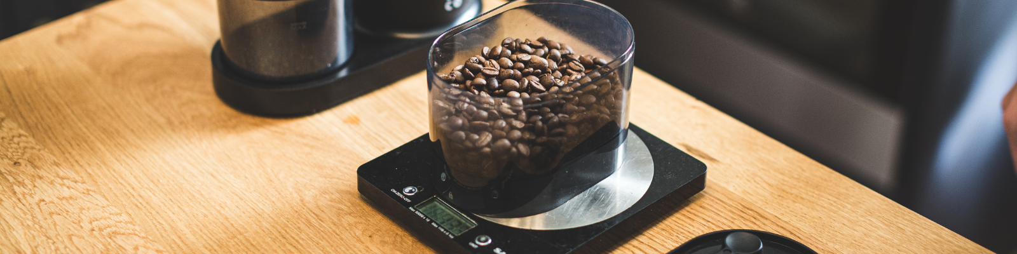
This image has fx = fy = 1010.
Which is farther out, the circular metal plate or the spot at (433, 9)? spot at (433, 9)
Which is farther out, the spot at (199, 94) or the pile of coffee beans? spot at (199, 94)
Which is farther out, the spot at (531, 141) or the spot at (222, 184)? spot at (222, 184)
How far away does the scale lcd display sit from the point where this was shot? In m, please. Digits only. 0.612
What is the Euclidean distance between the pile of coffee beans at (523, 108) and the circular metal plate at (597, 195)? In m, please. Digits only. 0.096
